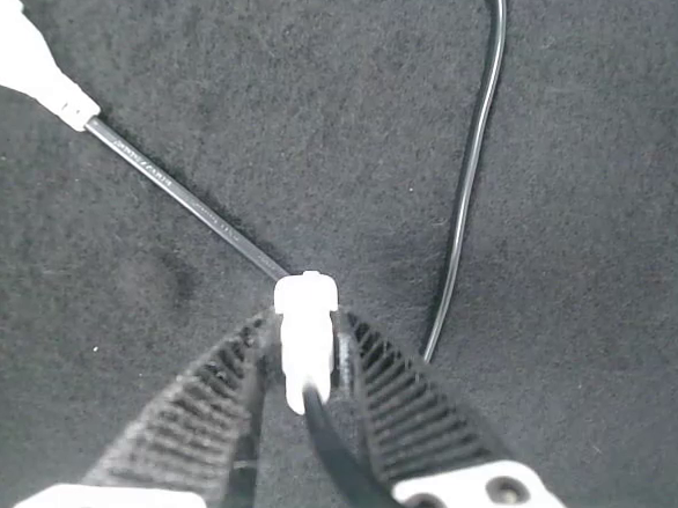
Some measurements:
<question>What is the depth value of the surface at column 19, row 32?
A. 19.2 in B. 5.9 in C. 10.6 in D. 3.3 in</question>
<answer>B</answer>
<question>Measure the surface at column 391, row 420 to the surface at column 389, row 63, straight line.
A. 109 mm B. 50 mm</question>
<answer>A</answer>
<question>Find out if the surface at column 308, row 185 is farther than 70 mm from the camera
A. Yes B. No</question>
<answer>A</answer>
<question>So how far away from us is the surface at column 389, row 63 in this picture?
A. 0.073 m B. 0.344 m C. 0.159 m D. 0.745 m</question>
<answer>C</answer>
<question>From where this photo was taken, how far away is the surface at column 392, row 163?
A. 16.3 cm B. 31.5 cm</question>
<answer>A</answer>
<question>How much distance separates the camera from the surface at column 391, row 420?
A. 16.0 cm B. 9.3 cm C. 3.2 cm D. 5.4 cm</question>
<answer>B</answer>
